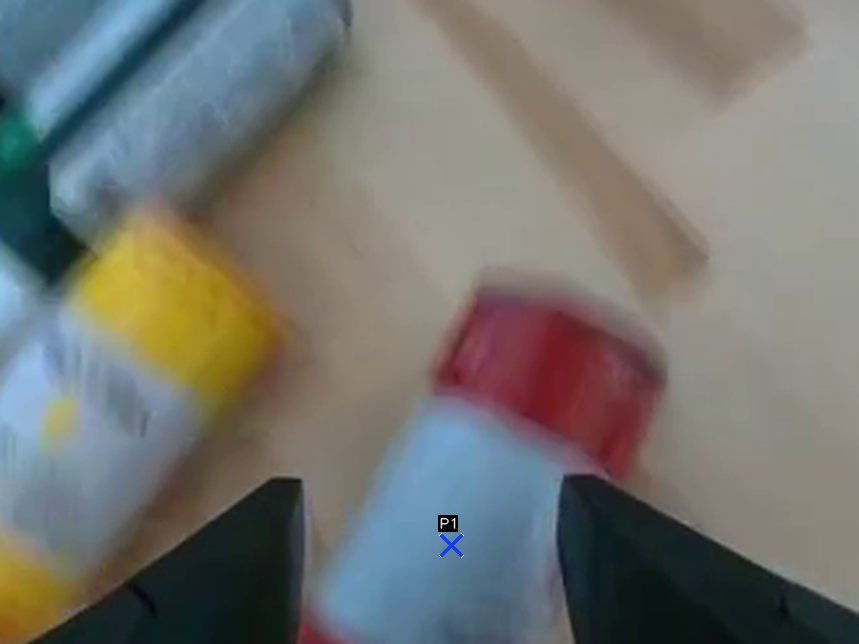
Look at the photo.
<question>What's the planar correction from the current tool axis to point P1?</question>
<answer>3 mm to the right; 10 mm down.</answer>
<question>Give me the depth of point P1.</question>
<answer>121 mm.</answer>
